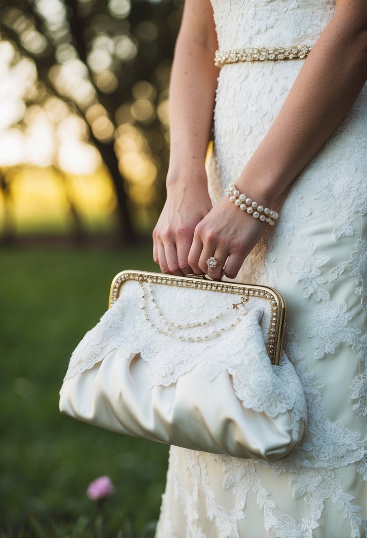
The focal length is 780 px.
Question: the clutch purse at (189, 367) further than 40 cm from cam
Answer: Yes

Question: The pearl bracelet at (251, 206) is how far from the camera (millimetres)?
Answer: 873 mm

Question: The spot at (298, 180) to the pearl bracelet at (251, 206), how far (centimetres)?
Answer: 6.7 cm

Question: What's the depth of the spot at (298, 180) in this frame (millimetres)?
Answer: 893 mm

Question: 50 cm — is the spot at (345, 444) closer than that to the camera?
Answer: No

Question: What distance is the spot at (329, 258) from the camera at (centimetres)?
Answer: 86.0 cm

